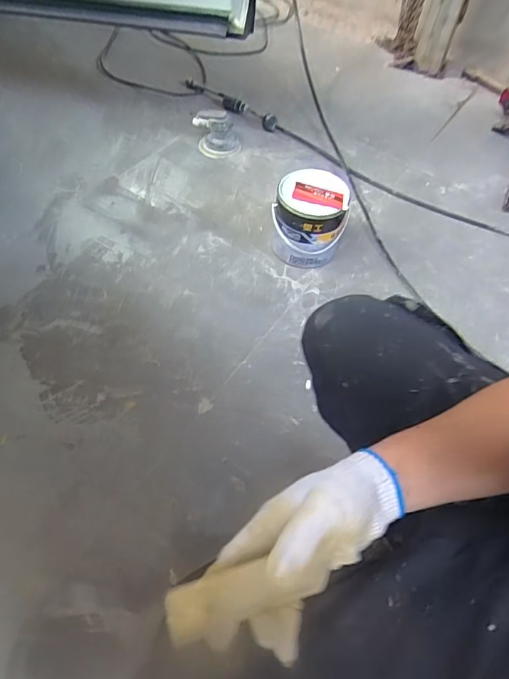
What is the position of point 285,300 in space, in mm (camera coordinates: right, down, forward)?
(70, -87, 1046)

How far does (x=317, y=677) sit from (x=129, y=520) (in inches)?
16.48

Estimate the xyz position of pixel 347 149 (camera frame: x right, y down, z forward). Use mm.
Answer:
(272, -559, 1378)

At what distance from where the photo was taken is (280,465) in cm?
84.1

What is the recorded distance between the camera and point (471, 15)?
4.360 feet

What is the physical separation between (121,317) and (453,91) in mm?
1357

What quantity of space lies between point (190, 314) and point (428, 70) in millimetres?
1261

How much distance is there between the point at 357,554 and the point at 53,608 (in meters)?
0.526

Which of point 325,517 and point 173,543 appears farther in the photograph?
point 173,543

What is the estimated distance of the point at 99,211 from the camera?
3.886 feet

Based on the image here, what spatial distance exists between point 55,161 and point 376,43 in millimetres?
1231

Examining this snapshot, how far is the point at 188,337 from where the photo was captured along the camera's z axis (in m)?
0.986

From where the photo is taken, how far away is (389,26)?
1661 millimetres

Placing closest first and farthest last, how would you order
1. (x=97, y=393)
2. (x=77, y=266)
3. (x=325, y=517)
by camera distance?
(x=325, y=517) → (x=97, y=393) → (x=77, y=266)

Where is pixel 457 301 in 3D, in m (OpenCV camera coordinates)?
(0.464, -0.087, 1.076)

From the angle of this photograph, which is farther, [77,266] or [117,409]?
[77,266]

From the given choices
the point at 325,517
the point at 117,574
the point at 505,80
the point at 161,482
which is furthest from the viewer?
the point at 505,80

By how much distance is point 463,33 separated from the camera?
140.4 cm

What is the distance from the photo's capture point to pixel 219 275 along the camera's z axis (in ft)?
3.568

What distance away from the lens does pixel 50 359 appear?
923 millimetres

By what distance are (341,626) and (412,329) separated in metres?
0.324

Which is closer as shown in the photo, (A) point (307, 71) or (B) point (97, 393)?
(B) point (97, 393)

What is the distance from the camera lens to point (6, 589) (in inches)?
26.52
